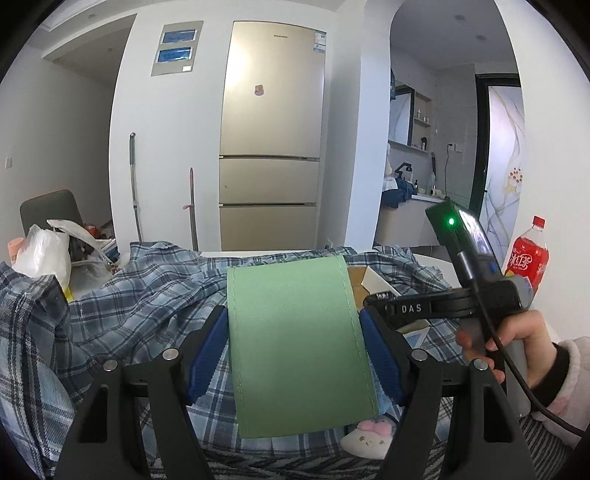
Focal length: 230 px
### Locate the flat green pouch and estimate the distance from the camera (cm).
[299, 347], 10.5 cm

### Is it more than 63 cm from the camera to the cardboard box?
Nope

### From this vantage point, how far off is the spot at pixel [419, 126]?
173.6 cm.

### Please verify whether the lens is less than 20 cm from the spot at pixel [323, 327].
Yep

